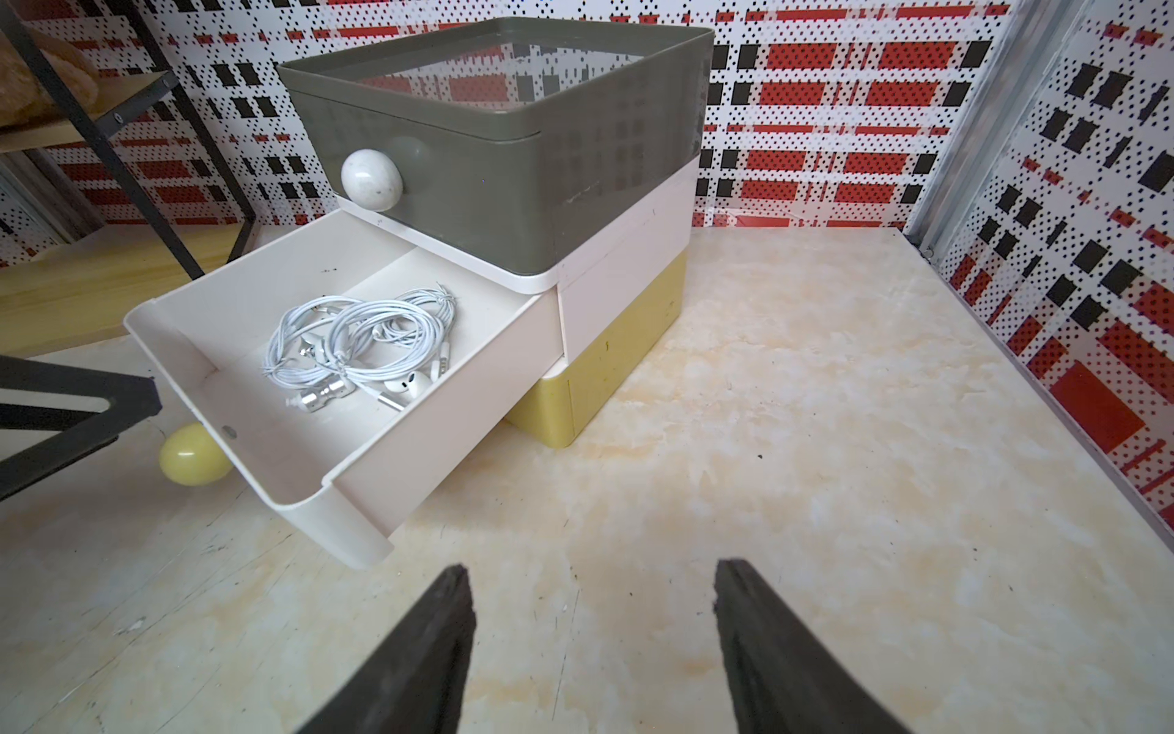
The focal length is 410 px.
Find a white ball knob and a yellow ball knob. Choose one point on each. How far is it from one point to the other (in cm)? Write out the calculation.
White ball knob: at (373, 185), depth ≈ 21.2 cm
Yellow ball knob: at (193, 462), depth ≈ 19.4 cm
Offset across the image ≈ 15.0 cm
Depth offset = 21.2 - 19.4 = 1.8 cm
Total distance = sqrt(offset across the image^2 + depth offset^2) = sqrt(15.0^2 + 1.8^2) = 15.1 cm
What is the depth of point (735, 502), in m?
0.279
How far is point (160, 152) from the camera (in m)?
0.561
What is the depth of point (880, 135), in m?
0.475
